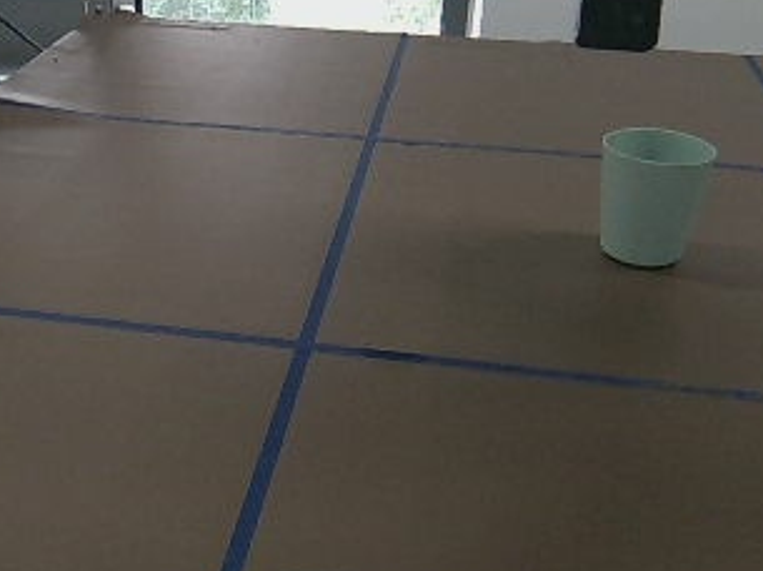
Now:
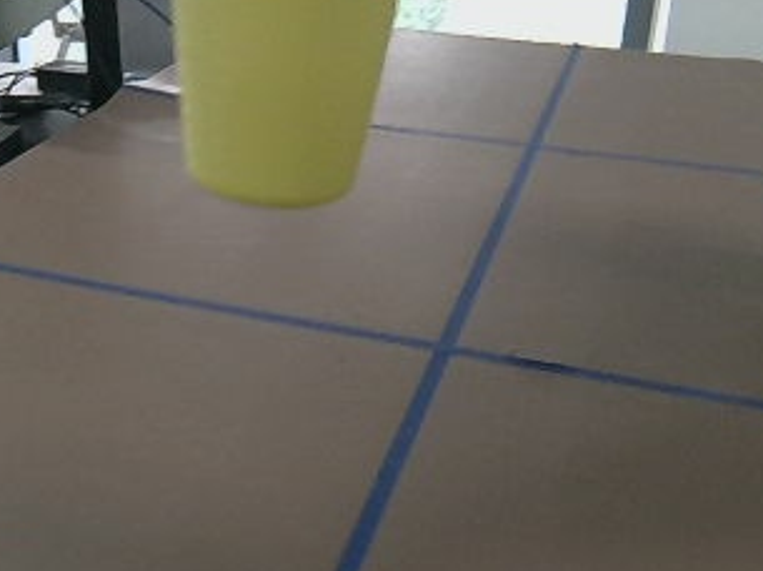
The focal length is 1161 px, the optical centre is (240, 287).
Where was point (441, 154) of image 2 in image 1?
[285, 152]
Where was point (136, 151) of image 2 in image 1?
out of view
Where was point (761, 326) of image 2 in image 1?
[585, 304]
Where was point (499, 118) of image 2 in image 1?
[337, 113]
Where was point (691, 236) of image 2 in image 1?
[519, 221]
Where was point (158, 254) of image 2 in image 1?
[23, 271]
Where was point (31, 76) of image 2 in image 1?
out of view
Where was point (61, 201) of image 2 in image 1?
out of view
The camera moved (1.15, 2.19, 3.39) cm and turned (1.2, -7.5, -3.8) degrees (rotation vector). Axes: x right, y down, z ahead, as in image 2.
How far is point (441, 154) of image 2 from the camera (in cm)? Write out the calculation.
Same point in image 1: (285, 152)
Lens distortion: small
Corrected for the turn = (285, 152) rotated by (-1.2, 7.5, 3.8) degrees = (447, 183)
Disparity in y = 183 - 154 = 29 px
Pixels from centre = 183 - 287 = -104 px
Depth = (focal length × move down - pixels from centre × move ahead) / disparity = (1161 × 2.19 - (-104) × 3.39) / 29 = (2542.59 - (-352.56)) / 29 = 2895.15 / 29 = 99.8 cm
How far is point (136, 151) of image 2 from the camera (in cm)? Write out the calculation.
Same point in image 1: out of view, so can't triangulate
Depth by eye ≈ 97.1 cm
